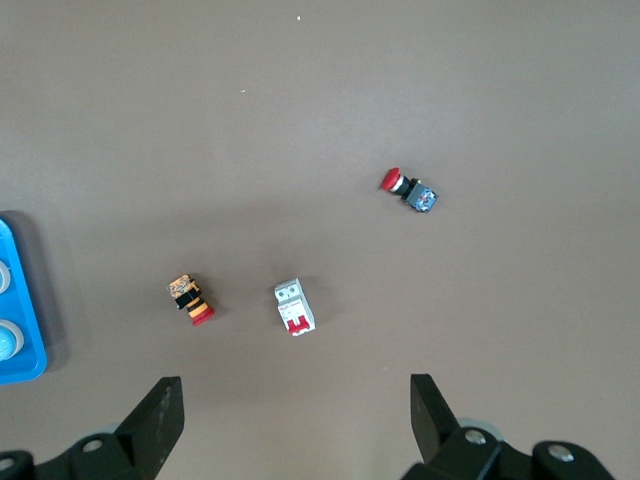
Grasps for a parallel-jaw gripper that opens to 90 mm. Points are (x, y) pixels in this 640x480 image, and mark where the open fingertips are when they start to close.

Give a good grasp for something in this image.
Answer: [[277, 314], [312, 300]]

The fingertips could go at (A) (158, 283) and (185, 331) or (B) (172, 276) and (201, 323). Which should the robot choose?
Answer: B

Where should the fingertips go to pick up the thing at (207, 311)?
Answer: [[173, 306], [212, 284]]

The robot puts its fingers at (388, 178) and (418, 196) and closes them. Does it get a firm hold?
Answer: No

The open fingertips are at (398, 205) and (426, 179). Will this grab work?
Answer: Yes

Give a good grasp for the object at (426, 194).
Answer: [[397, 205], [419, 174]]

